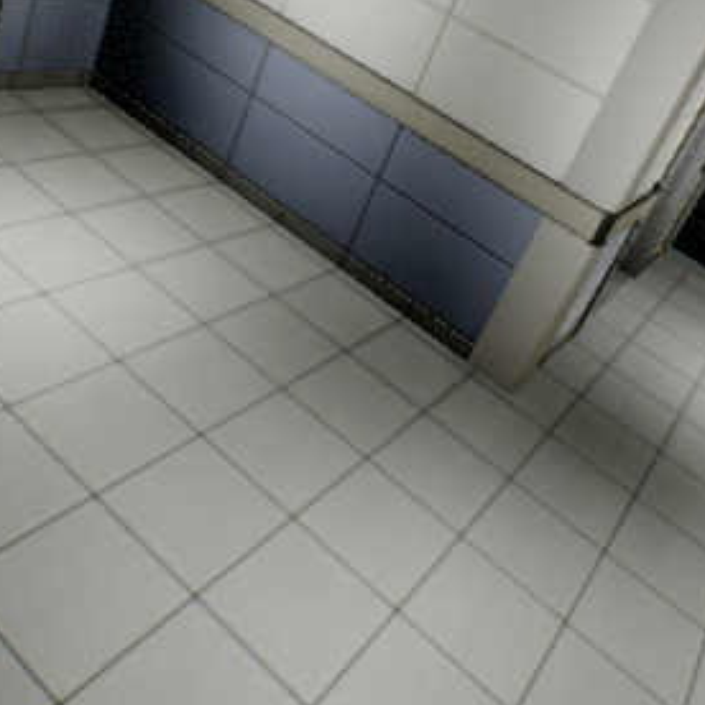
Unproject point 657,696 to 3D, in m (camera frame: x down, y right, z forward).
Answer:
(1.22, 1.14, 3.25)

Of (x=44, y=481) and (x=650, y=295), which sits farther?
(x=650, y=295)

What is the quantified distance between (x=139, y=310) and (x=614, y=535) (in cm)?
238

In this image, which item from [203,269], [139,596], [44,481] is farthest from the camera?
[203,269]

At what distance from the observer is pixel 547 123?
3814 millimetres

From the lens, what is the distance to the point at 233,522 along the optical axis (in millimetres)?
3181

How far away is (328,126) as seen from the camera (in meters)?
4.55

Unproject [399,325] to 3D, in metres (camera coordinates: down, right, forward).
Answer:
(-0.18, 0.27, 4.56)

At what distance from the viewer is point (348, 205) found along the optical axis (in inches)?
183

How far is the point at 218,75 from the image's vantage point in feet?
16.0

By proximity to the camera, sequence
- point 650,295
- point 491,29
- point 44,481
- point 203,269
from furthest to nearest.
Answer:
point 650,295 > point 203,269 > point 491,29 > point 44,481

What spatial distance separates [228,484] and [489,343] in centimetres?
170

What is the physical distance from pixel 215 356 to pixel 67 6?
271cm

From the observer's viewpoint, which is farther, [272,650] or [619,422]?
[619,422]

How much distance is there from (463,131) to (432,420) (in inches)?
56.6

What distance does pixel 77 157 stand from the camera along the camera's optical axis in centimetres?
473

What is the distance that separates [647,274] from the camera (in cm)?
645

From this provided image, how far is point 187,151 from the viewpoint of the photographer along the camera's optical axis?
5.19m

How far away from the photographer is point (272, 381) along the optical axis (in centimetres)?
383

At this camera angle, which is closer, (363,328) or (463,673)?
(463,673)

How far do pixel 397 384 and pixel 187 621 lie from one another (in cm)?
164

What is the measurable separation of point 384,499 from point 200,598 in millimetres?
889

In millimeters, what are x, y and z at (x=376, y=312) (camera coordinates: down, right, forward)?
(-250, 148, 4577)
